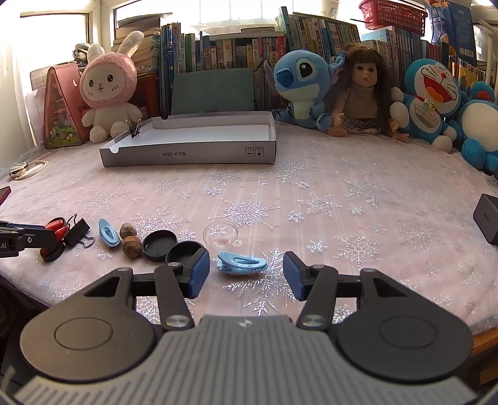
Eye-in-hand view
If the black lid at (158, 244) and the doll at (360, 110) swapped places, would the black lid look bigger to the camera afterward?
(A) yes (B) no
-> B
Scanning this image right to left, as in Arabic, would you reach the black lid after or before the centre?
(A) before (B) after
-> B
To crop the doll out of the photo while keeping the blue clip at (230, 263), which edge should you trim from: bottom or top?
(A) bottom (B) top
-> B
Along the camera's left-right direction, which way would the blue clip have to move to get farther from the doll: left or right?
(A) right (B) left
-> B
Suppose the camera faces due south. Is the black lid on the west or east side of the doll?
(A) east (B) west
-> A
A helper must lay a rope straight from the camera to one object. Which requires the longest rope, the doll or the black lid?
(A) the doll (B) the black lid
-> A
